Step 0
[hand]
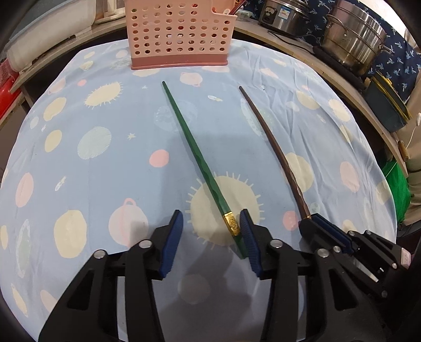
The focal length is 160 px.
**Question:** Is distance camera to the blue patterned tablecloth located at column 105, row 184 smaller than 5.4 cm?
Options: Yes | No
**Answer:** No

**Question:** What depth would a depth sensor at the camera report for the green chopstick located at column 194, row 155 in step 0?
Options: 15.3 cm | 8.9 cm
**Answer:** 15.3 cm

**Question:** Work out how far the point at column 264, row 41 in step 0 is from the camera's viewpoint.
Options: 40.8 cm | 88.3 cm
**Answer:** 40.8 cm

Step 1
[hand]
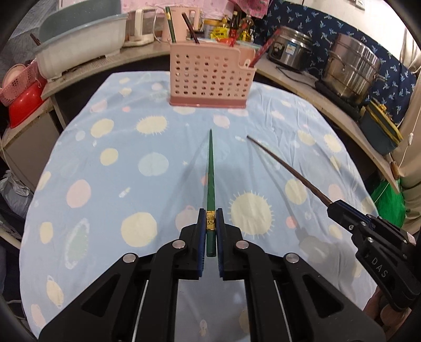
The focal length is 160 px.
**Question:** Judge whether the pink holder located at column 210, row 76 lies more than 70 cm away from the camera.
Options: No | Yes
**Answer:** No

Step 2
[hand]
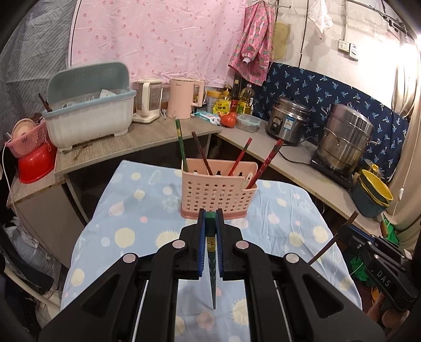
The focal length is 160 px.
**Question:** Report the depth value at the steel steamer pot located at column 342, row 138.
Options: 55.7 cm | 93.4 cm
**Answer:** 55.7 cm

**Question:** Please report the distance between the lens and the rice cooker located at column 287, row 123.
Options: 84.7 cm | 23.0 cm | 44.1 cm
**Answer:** 84.7 cm

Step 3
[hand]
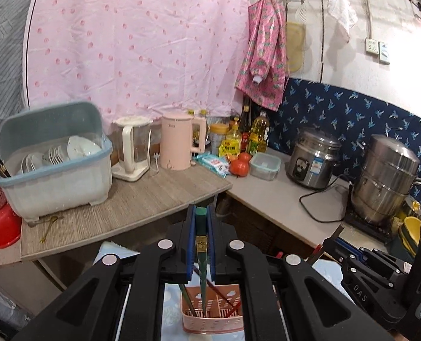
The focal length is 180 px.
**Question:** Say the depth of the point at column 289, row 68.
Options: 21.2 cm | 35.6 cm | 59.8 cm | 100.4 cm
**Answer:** 100.4 cm

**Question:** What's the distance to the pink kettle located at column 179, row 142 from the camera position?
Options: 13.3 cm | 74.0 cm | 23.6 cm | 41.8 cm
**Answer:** 74.0 cm

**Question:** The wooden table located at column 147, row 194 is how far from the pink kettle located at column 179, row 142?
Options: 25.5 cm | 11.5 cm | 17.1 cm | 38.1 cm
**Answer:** 25.5 cm

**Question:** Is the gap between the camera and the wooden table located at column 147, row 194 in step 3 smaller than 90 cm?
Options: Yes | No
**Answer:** Yes

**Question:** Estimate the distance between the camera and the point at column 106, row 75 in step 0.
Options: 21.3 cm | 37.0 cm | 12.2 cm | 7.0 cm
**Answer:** 21.3 cm

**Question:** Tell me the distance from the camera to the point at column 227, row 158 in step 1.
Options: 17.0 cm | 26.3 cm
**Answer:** 26.3 cm

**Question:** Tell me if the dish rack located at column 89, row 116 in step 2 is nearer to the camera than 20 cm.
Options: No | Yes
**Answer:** No

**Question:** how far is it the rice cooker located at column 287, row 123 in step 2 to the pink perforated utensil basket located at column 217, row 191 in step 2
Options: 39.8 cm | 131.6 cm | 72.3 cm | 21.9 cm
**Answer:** 72.3 cm

